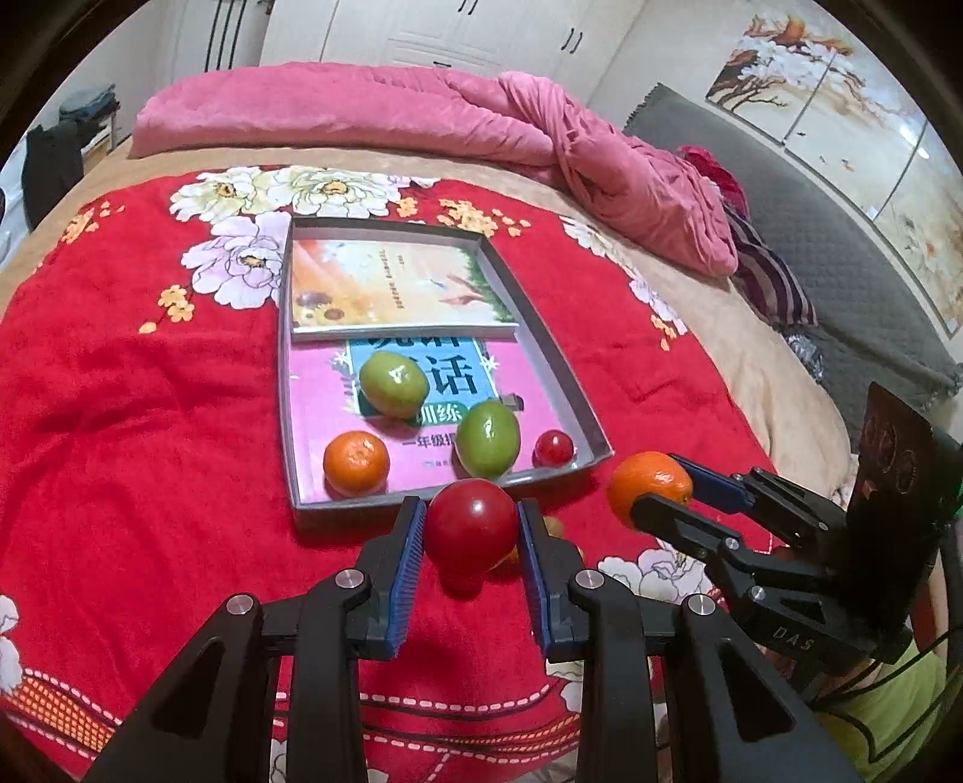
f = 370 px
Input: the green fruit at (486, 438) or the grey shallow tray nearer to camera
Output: the green fruit
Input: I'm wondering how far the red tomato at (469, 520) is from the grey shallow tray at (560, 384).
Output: roughly 23.5 centimeters
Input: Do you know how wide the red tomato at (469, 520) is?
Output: roughly 2.8 centimeters
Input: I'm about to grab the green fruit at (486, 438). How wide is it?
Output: roughly 4.2 centimeters
